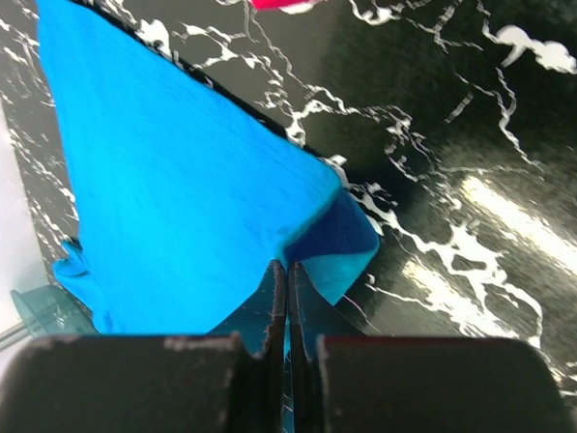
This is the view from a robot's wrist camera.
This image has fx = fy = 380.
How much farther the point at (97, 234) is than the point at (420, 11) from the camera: 364 mm.
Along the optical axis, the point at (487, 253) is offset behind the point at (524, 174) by 25 mm.
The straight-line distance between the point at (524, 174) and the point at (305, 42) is 124 mm.
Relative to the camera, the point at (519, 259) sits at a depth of 175 mm.
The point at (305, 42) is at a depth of 199 mm.
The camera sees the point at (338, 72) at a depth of 194 mm.
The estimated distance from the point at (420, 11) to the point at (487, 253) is 116 mm.
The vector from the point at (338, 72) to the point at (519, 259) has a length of 127 mm.
